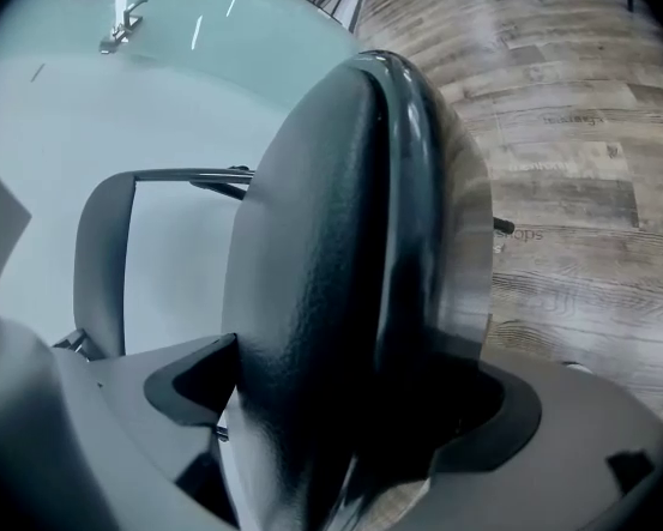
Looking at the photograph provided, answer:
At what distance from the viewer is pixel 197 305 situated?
0.438 m

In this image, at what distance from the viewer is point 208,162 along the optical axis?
0.474 m

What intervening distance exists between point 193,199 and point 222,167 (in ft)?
0.610

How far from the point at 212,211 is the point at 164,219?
13.2cm

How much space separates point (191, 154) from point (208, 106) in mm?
195

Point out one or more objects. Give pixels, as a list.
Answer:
- seat [318, 248]

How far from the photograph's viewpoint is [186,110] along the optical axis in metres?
0.379

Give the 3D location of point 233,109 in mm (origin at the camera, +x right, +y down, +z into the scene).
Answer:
(-359, -560, 474)

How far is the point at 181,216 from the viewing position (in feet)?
1.277

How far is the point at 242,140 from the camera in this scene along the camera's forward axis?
528 millimetres

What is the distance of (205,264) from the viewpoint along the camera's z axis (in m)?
0.445

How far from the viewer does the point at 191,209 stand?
403 millimetres

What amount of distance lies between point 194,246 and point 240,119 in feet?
1.609

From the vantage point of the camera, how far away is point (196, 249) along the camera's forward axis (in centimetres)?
42.4

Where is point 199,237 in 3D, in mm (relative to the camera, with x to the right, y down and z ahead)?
(-360, -71, 426)
